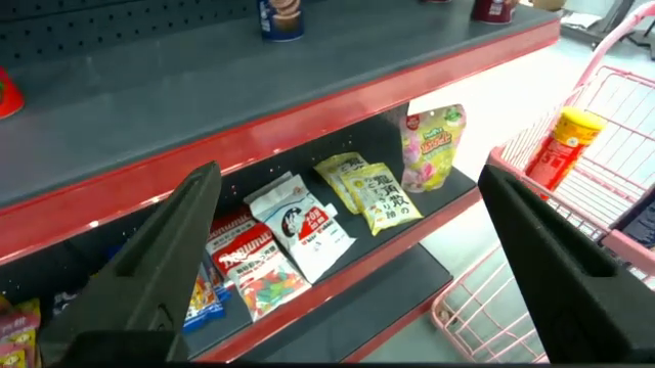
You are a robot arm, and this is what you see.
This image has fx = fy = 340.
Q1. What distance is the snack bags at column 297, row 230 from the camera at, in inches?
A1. 27.6 inches

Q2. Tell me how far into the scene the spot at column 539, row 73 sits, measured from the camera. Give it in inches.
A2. 101.3 inches

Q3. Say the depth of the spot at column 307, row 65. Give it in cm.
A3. 42.0 centimetres

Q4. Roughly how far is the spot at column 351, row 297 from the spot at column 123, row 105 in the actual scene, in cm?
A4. 84.9 centimetres

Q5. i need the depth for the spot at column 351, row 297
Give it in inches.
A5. 40.9 inches

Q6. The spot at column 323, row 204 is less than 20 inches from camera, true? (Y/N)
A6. N

